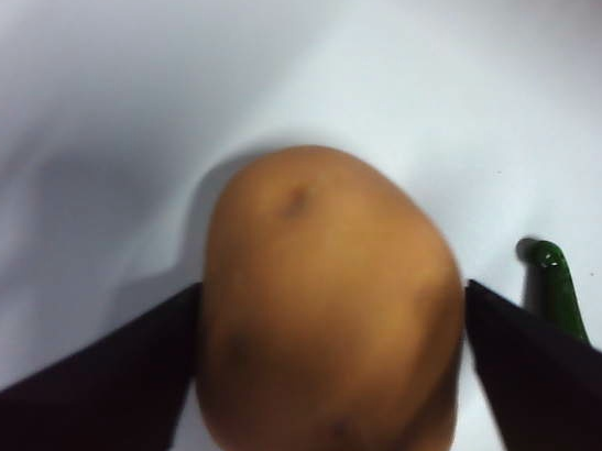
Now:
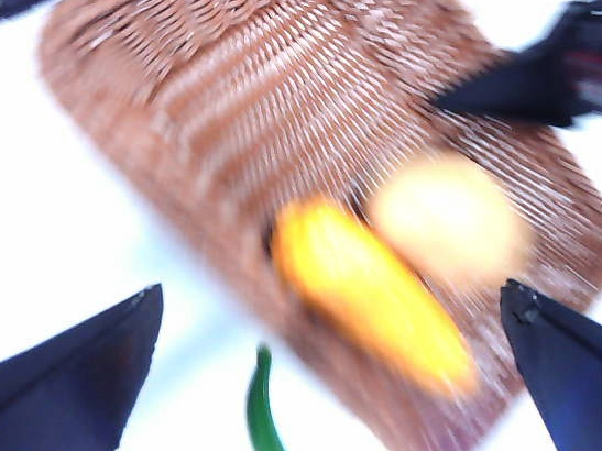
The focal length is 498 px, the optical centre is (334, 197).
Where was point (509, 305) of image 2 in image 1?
on the gripper
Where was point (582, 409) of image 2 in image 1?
on the gripper
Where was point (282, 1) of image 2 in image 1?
out of view
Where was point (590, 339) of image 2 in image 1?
on the gripper
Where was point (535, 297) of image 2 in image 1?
on the gripper
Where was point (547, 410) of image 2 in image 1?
on the gripper
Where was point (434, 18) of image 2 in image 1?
out of view
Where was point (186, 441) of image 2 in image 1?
on the gripper
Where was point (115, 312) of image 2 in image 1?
on the gripper
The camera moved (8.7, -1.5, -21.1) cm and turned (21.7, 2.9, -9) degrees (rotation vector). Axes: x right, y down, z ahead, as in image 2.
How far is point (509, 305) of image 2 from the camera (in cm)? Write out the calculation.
In image 1: it moves with the camera, so can't triangulate
Estimated depth ~ 10.6 cm
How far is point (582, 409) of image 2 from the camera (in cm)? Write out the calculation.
In image 1: it moves with the camera, so can't triangulate
Estimated depth ~ 5.6 cm
